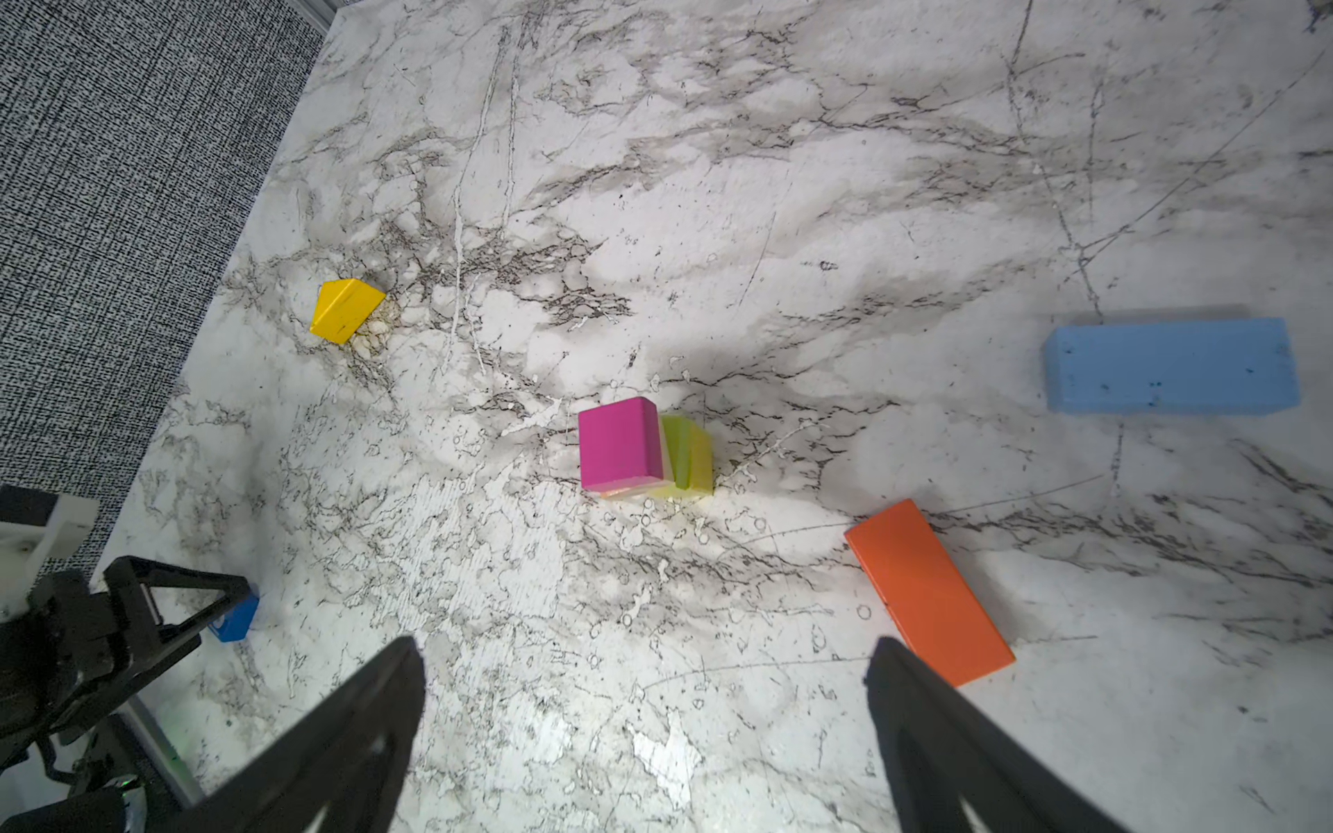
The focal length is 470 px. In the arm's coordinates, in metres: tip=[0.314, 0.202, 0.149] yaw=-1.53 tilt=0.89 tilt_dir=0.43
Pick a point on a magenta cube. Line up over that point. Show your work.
Magenta cube: pixel (622, 455)
Going straight down, the gripper lands at: (767, 614)
Gap right in the image ≈ -0.036 m
Gap up in the image ≈ 0.057 m
Image right, in the arm's axes = (cos(yaw), sin(yaw)) = (cos(-1.53), sin(-1.53)) = (0.041, -0.999)
Image up, in the arm's axes = (-sin(yaw), cos(yaw)) = (0.999, 0.041)
Move = gap right × image right + gap up × image up = -0.036 × (0.041, -0.999) + 0.057 × (0.999, 0.041) = (0.055, 0.038) m
Goal = tip + move = (0.314, 0.202) + (0.055, 0.038) = (0.369, 0.240) m
Distance to move = √(0.055² + 0.038²) = 0.067 m
Already lined up (within 0.02 m)? 0.067 ≥ 0.02, so no
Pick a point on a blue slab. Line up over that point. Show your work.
Blue slab: pixel (1182, 366)
Going straight down, the gripper lands at: (767, 614)
Gap right in the image ≈ 0.153 m
Gap up in the image ≈ 0.080 m
Image right, in the arm's axes = (cos(yaw), sin(yaw)) = (cos(-1.53), sin(-1.53)) = (0.041, -0.999)
Image up, in the arm's axes = (-sin(yaw), cos(yaw)) = (0.999, 0.041)
Move = gap right × image right + gap up × image up = 0.153 × (0.041, -0.999) + 0.080 × (0.999, 0.041) = (0.086, -0.150) m
Goal = tip + move = (0.314, 0.202) + (0.086, -0.150) = (0.400, 0.052) m
Distance to move = √(0.086² + (-0.150)²) = 0.173 m
Already lined up (within 0.02 m)? 0.173 ≥ 0.02, so no
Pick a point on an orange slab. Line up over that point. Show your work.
Orange slab: pixel (941, 620)
Going straight down, the gripper lands at: (767, 614)
Gap right in the image ≈ 0.067 m
Gap up in the image ≈ 0.001 m
Image right, in the arm's axes = (cos(yaw), sin(yaw)) = (cos(-1.53), sin(-1.53)) = (0.041, -0.999)
Image up, in the arm's axes = (-sin(yaw), cos(yaw)) = (0.999, 0.041)
Move = gap right × image right + gap up × image up = 0.067 × (0.041, -0.999) + 0.001 × (0.999, 0.041) = (0.004, -0.067) m
Goal = tip + move = (0.314, 0.202) + (0.004, -0.067) = (0.318, 0.135) m
Distance to move = √(0.004² + (-0.067)²) = 0.067 m
Already lined up (within 0.02 m)? 0.067 ≥ 0.02, so no
